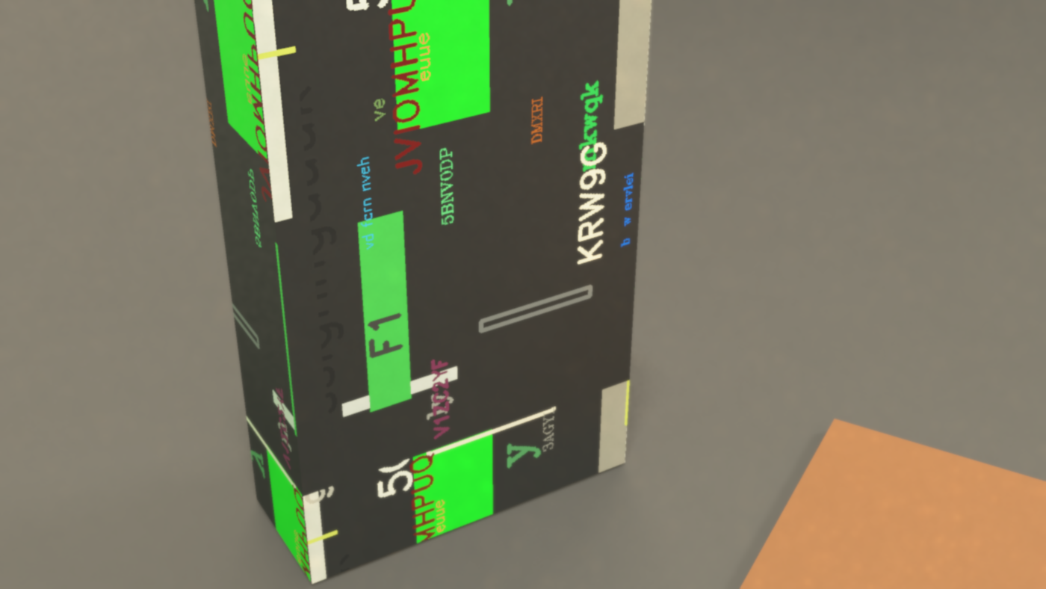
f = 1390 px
Question: How far would I have to move to get from the spot at (979, 463) to the spot at (315, 316) in a straight line (m)? A rough figure will do. Answer in a sentence.
Answer: The spot at (315, 316) lies at a distance from the spot at (979, 463) of about 0.19 m.

Question: How far would I have to move to get from the spot at (741, 501) to the spot at (394, 434) in a straight line (m)? A rough figure will do. Answer in a sentence.
Answer: The spot at (394, 434) lies at a distance from the spot at (741, 501) of about 0.10 m.

Question: How far would I have to move to get from the spot at (639, 245) to the spot at (240, 389) in a straight line (m)? A rough figure will do. Answer in a sentence.
Answer: The spot at (240, 389) lies at a distance from the spot at (639, 245) of about 0.15 m.

Question: I'd like to know which is nearer the camera: the spot at (527, 74) or the spot at (979, 463). Answer in a sentence.
Answer: Of the spot at (527, 74) and the spot at (979, 463), the one in front from the camera's view is the spot at (527, 74).

